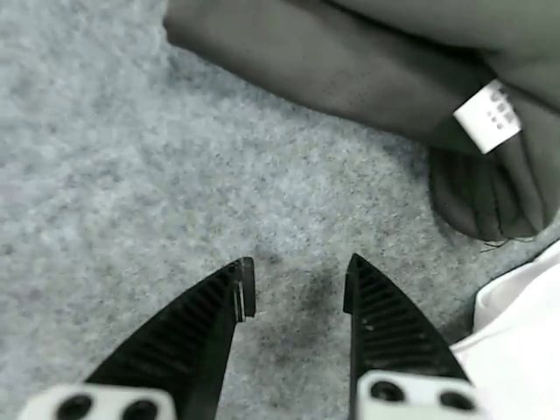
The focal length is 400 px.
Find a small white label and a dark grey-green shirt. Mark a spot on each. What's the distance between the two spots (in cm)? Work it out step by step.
Small white label: at (487, 116), depth ≈ 10.2 cm
Dark grey-green shirt: at (351, 61), depth ≈ 10.4 cm
Offset in the image plane ≈ 3.7 cm
Depth offset = 10.4 - 10.2 = 0.2 cm
Straight-line distance = √(offset in the image plane² + depth offset²) = √(3.7² + 0.2²) = 3.7 cm
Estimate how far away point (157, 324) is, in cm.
9.7
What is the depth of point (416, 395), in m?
0.07
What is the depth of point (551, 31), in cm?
9.0
